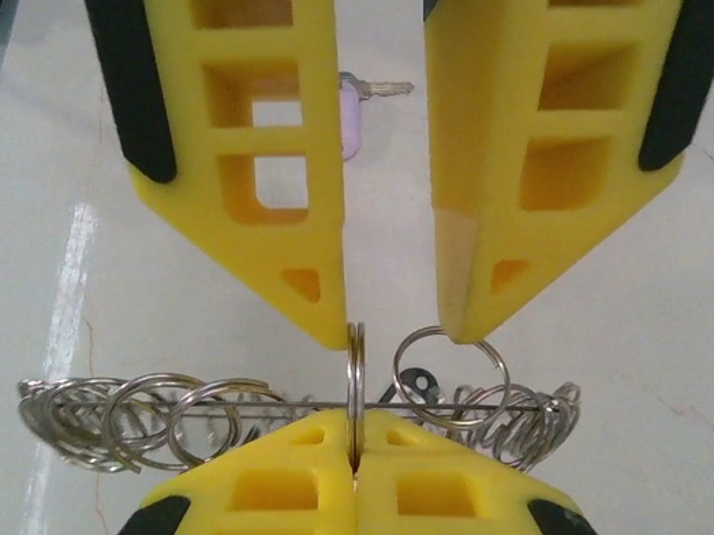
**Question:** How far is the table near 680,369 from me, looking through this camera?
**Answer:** About 0.275 m.

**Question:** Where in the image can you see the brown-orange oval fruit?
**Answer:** I can't find the brown-orange oval fruit in this picture.

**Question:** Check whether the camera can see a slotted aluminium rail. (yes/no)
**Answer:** No.

